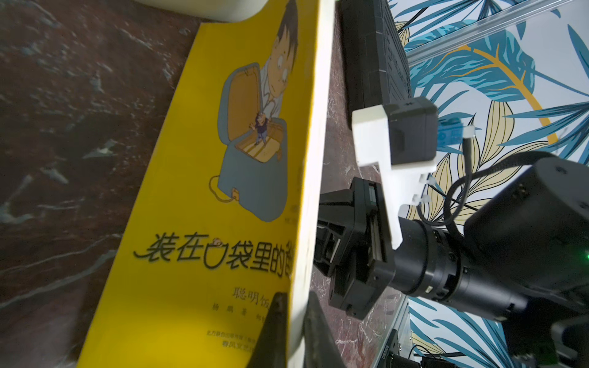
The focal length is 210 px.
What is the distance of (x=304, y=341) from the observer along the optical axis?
0.073 metres

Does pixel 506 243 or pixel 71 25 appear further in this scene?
pixel 506 243

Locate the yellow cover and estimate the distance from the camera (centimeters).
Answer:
[198,191], 12.5 centimeters

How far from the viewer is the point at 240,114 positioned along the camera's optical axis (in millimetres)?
135

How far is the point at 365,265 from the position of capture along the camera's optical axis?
152mm

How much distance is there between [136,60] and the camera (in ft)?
0.431

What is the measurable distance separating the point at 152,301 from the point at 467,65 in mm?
875

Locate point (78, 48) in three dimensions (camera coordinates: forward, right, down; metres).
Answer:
(0.111, -0.116, -0.068)

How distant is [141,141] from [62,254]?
0.219 feet

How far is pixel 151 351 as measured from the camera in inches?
3.89

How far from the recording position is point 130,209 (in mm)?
123

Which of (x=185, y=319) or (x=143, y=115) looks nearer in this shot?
(x=185, y=319)

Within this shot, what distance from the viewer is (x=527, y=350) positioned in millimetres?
150

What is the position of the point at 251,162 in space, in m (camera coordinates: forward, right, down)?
(0.121, -0.025, -0.011)

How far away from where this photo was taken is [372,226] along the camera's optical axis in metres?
0.162

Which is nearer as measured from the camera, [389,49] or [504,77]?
[389,49]

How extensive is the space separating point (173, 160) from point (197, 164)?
0.054 ft

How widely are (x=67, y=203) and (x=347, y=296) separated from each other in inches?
6.96
